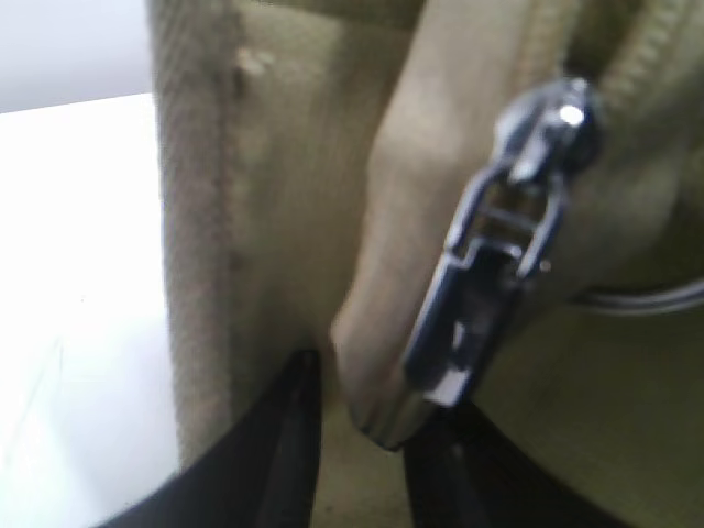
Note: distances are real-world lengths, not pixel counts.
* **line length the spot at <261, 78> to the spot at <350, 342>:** 4.3 cm
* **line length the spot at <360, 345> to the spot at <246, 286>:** 2.5 cm
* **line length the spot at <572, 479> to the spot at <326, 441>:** 5.3 cm
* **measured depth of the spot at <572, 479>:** 11.4 cm
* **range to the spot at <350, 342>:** 8.6 cm
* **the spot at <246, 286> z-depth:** 9.6 cm
